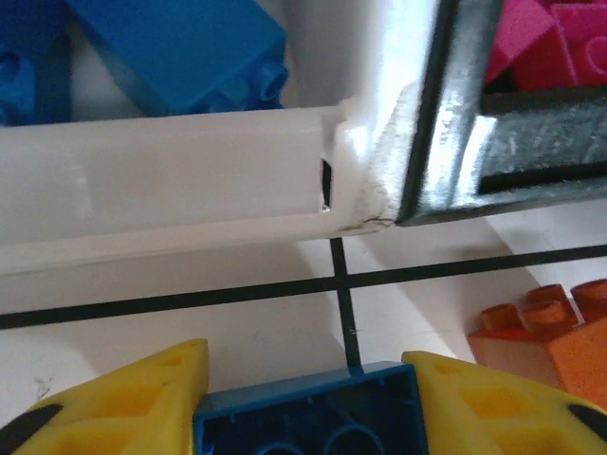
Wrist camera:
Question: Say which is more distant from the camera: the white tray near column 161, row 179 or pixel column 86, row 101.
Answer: pixel column 86, row 101

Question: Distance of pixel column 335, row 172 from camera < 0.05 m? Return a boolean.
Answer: false

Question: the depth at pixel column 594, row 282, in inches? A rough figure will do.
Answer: ~4 in

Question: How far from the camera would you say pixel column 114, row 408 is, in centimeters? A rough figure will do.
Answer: ~7 cm

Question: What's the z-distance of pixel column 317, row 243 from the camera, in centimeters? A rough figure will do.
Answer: ~11 cm

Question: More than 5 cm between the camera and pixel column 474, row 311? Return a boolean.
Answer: true

